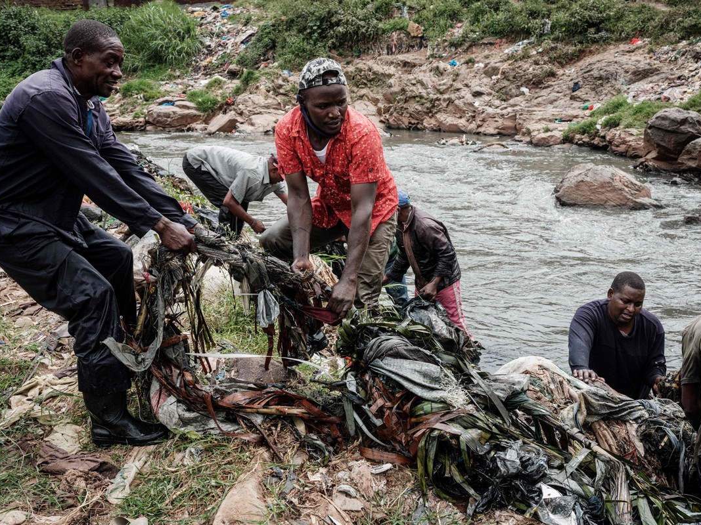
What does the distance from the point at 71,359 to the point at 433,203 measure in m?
7.96

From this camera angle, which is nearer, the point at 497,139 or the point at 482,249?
the point at 482,249

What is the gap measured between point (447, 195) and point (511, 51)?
34.6ft

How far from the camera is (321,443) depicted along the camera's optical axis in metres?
2.58

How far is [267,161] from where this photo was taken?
18.6 ft

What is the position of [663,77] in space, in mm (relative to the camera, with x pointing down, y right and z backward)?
(-4799, 8131, -15467)

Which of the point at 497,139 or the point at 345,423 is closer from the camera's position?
the point at 345,423

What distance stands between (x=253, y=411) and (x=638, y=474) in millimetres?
1679

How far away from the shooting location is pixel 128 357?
8.61 feet

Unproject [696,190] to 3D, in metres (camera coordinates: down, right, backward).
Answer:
(-1.32, 6.34, -10.90)

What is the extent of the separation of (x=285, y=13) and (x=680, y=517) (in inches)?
985

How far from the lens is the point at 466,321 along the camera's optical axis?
6.21 m

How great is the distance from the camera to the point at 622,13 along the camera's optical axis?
1809 centimetres

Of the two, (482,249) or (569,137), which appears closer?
(482,249)

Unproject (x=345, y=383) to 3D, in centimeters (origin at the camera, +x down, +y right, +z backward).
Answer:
(54, -2, -270)

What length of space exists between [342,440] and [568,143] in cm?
1403

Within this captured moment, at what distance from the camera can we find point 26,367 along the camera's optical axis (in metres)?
3.32

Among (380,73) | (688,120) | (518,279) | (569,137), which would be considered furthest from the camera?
(380,73)

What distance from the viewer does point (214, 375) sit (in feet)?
10.6

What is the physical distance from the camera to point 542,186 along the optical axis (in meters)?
11.3

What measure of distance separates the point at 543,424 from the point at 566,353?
121 inches

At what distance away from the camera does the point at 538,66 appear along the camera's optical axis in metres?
18.3

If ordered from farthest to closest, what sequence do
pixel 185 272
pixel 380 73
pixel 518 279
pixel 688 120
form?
pixel 380 73
pixel 688 120
pixel 518 279
pixel 185 272
